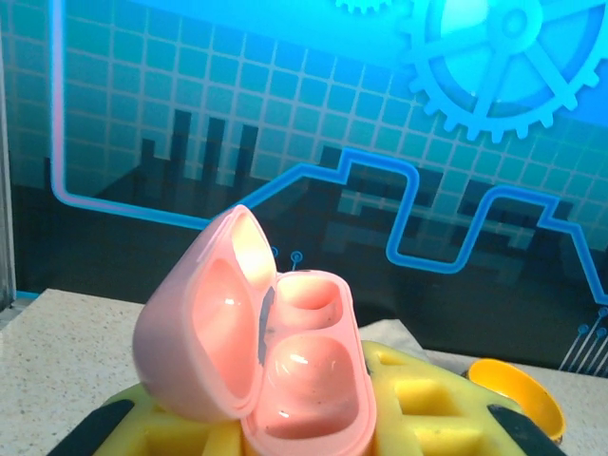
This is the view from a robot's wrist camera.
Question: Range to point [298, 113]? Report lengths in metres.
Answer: 0.478 m

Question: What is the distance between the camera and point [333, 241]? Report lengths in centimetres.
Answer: 54.6 cm

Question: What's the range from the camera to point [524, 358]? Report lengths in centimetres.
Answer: 65.1 cm

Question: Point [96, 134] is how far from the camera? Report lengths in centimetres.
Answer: 47.1 cm

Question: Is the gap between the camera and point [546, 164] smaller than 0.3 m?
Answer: no

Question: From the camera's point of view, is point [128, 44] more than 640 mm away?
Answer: no

